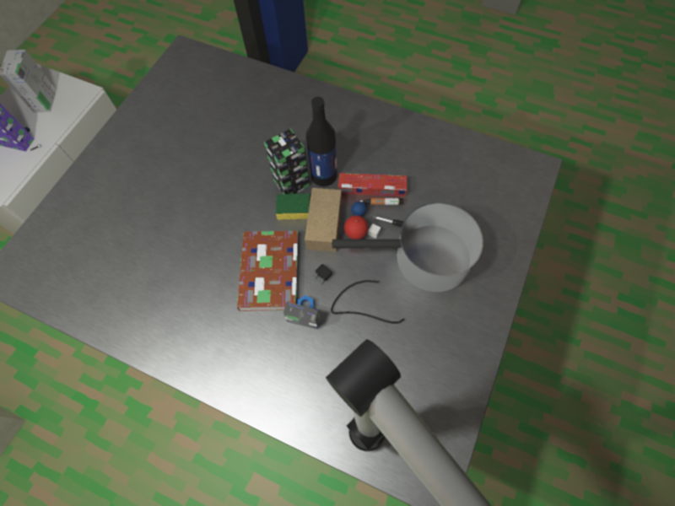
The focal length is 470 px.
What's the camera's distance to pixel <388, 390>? about 0.55 meters
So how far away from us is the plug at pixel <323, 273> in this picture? about 1.21 meters
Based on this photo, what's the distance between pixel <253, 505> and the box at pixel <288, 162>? about 1.29 meters
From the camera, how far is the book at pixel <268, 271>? about 1.20 meters
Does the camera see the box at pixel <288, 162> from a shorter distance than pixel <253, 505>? yes
